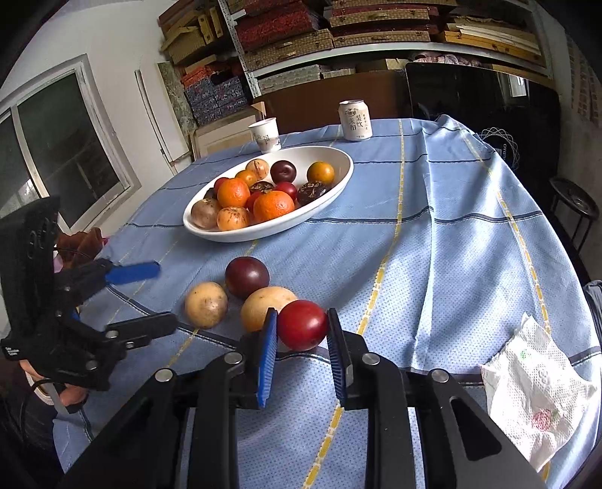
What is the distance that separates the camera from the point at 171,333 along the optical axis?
0.140 m

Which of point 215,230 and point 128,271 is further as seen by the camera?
point 215,230

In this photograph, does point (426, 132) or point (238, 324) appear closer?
point (238, 324)

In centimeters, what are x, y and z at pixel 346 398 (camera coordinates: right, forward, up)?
(1.4, 6.4, -4.6)

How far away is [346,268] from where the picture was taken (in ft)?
0.674

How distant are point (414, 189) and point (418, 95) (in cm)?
101.3

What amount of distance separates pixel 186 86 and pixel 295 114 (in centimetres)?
98.9

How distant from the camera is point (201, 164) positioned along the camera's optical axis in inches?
27.18

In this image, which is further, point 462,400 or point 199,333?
point 199,333

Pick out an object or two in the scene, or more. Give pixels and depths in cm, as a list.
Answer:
- white drink can [355, 120]: 41.8 cm
- worktop [432, 263]: 17.2 cm
- round red fruit [303, 324]: 11.0 cm

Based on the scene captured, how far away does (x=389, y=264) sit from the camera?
0.569 ft

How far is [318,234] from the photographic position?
0.251 meters

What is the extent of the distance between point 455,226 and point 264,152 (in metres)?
0.496

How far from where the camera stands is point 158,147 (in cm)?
127.9

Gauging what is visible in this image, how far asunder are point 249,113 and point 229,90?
30.1 cm

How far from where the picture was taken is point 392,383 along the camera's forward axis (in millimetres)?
62

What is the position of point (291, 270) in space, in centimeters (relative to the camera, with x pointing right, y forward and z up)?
(-1.1, 22.3, -1.3)

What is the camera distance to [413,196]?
0.819 ft
